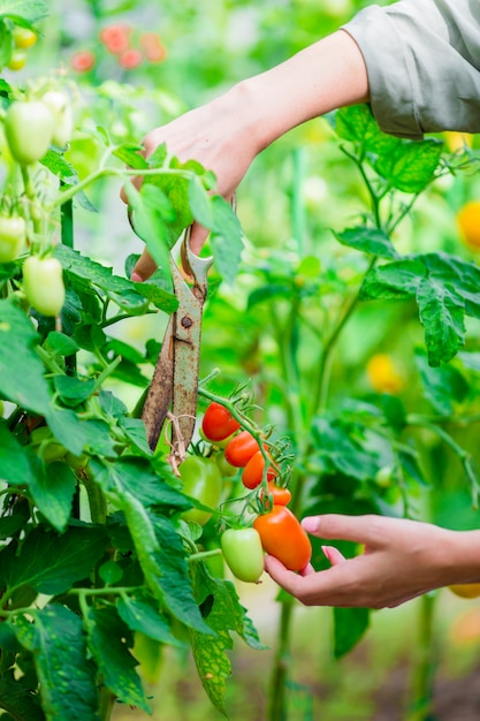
Question: what is distance of the green unripe tomato at (200, 486) to the camera
A. 1.440 m
B. 0.981 m
Answer: B

Question: What's the distance to the green leaf at (222, 627) from the camera position?
A. 0.964 m
B. 0.487 m
Answer: A

Question: Could you estimate how far the red tomato at (284, 538) is from the camera?
A. 0.570 m
B. 0.962 m
Answer: B

Question: Given the point at (454, 103) and the tomato cluster at (271, 503), return the one closer to the camera.
A. the point at (454, 103)
B. the tomato cluster at (271, 503)
Answer: B

Question: how far apart the rusty scissors at (178, 357) and the tomato cluster at (271, 503)
A. 0.032 m
B. 0.061 m
C. 0.118 m
Answer: C

Question: Say the depth of the rusty scissors at (178, 357).
A. 0.231 m
B. 1.930 m
C. 0.469 m
D. 0.951 m
Answer: D

Question: Are the camera and the point at (66, 586) separated by more than 2 m?
A. No
B. Yes
Answer: A

